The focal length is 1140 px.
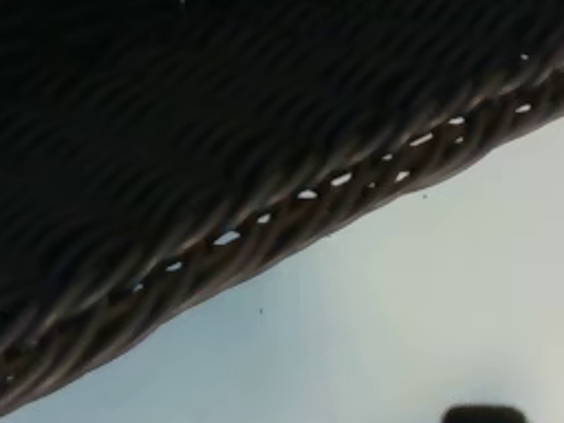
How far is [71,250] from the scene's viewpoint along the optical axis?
159 millimetres

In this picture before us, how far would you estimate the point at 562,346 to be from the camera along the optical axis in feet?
1.106

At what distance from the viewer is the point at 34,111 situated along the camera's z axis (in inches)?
7.98

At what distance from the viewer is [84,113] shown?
0.200 m

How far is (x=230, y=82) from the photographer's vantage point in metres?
0.201

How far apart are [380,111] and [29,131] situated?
6.2 centimetres

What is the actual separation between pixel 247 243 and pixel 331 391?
0.392 ft

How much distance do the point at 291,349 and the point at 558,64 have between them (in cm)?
10.2

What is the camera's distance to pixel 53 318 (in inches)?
5.98

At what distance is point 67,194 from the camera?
174 mm

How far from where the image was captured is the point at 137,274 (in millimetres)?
158

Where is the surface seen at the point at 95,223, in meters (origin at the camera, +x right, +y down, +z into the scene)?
(-0.027, 0.002, 0.164)

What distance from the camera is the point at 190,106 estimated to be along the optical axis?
0.194 m

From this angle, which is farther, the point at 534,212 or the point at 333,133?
the point at 534,212

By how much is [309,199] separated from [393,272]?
0.116 metres

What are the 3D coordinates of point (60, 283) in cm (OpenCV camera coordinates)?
(-3.0, 1.0, 15.4)

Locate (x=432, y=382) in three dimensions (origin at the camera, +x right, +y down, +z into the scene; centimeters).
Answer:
(3.8, 4.3, 30.4)

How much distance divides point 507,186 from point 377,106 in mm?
134

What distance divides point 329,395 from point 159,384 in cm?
5.1
